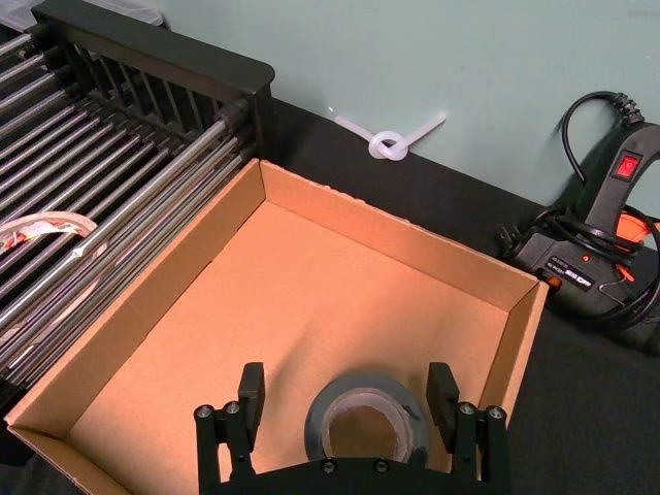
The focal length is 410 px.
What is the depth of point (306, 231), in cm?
29.3
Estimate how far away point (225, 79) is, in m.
0.249
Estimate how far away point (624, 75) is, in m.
0.216
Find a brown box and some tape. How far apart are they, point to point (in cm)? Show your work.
Brown box: pixel (294, 277), depth ≈ 27.0 cm
Tape: pixel (374, 391), depth ≈ 20.1 cm
Difference across the image ≈ 7.0 cm
Depth difference = 27.0 - 20.1 = 6.9 cm
Total distance = √(difference across the image² + depth difference²) = √(7.0² + 6.9²) = 9.8 cm
